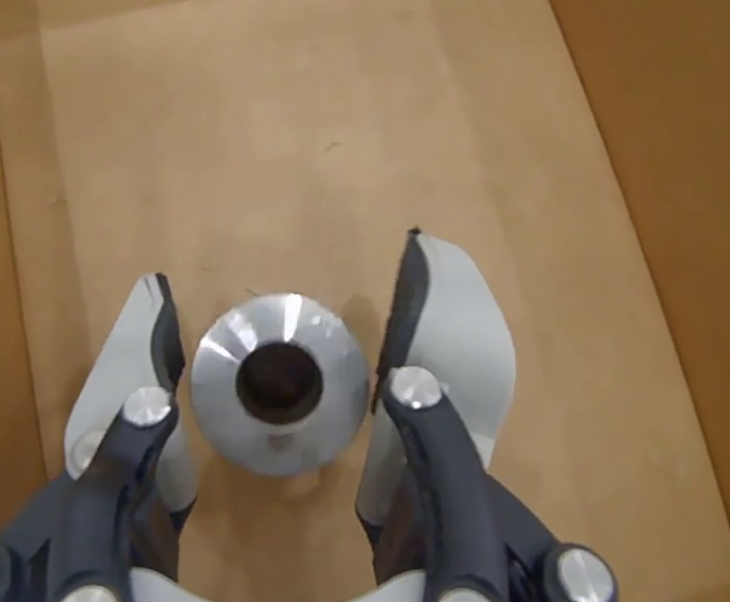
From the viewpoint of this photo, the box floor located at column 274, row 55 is 0.17 m away.
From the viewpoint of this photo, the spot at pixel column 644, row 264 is 0.17 m away.
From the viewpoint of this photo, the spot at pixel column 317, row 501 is 0.15 m away.
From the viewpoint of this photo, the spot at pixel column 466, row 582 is 0.06 m away.
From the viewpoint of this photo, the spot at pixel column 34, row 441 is 0.14 m away.
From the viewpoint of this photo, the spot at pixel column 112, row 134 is 0.15 m away.
